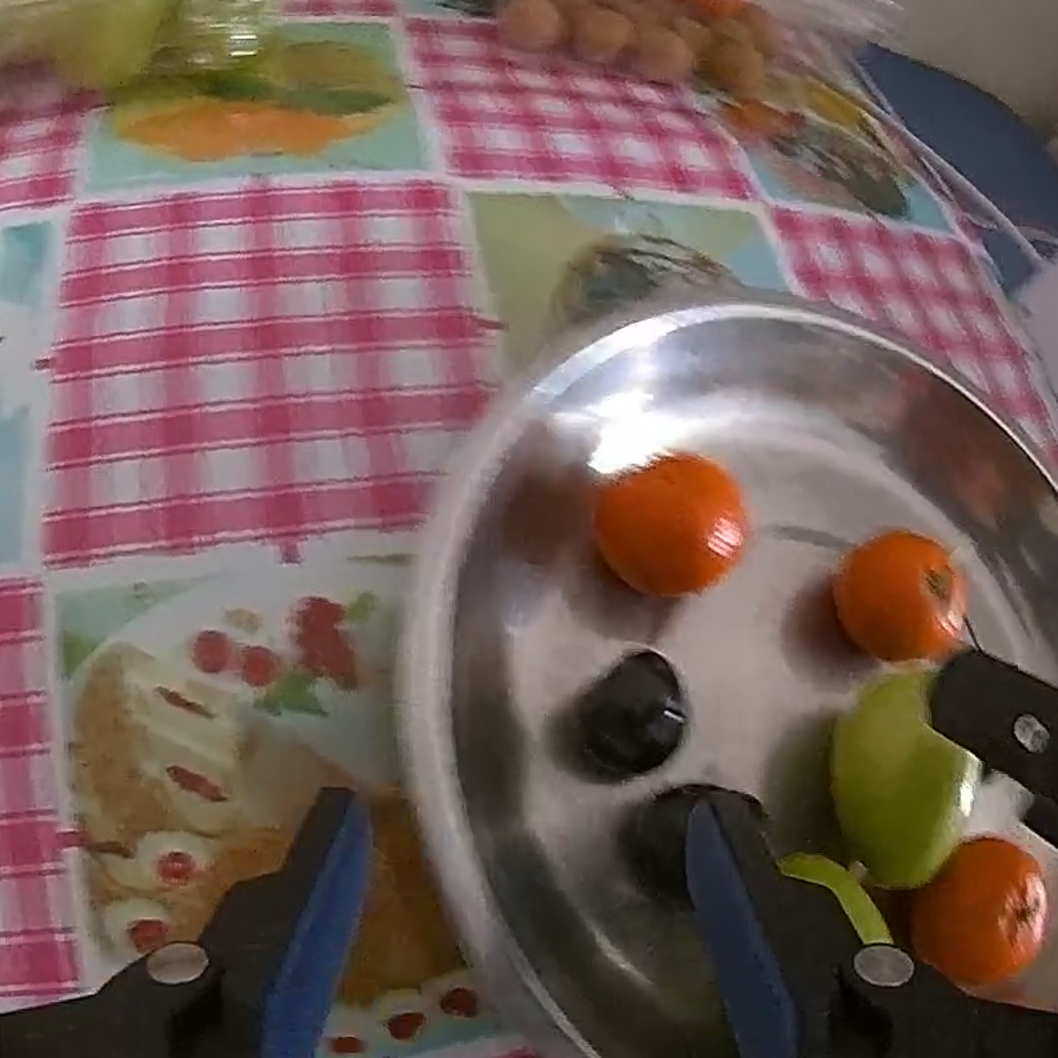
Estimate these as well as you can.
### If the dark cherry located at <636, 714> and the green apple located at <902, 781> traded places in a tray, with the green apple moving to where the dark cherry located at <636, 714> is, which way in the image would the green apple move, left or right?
left

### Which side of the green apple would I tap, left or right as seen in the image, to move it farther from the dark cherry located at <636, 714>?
left

